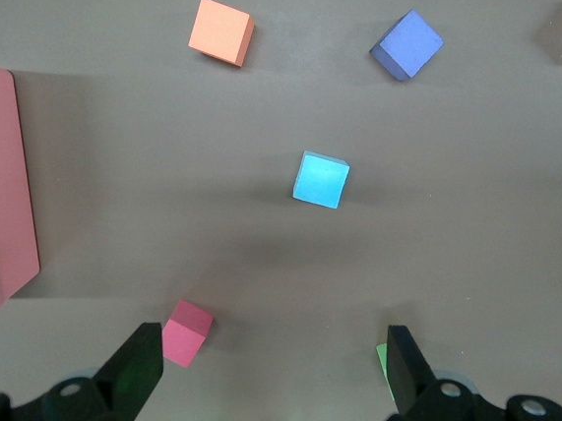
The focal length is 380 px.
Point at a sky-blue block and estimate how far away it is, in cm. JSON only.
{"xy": [322, 174], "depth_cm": 50.1}
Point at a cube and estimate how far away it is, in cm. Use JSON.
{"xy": [184, 332], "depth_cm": 54.8}
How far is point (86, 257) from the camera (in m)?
0.580
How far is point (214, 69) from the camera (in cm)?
52.7
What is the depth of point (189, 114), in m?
0.539
